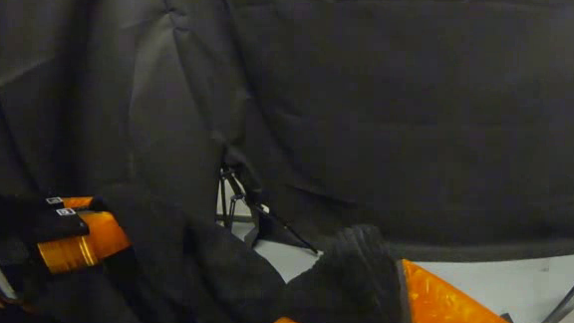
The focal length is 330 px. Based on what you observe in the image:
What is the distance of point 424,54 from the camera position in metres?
0.740

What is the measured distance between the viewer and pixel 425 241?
3.489 ft

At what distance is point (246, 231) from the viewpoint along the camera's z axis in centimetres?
122.0

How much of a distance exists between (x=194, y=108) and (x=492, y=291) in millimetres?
1170

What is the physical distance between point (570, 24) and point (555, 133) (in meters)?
0.373

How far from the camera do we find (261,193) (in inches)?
44.74

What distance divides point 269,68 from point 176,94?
1.025 feet

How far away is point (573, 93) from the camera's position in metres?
0.602

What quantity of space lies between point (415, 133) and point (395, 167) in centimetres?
15.1

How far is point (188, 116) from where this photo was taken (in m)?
0.993

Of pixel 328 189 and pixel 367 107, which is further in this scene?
pixel 328 189

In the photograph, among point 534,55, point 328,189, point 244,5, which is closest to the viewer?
point 534,55

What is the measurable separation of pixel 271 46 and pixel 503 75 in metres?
0.672

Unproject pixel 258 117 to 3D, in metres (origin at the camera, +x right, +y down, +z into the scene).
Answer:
(-0.094, -0.158, 1.021)

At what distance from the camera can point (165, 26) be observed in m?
0.852

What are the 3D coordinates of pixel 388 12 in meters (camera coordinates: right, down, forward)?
(0.250, -0.443, 0.718)

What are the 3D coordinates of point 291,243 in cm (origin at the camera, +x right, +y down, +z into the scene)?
(0.3, 36.3, 121.3)

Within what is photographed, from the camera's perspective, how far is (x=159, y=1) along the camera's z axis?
2.665 ft

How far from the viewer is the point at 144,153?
1028 mm

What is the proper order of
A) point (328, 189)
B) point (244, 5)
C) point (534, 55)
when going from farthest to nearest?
point (328, 189), point (244, 5), point (534, 55)

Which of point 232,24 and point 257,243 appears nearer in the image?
point 232,24

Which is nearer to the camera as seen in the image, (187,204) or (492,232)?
(492,232)

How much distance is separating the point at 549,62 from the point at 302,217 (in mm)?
1029
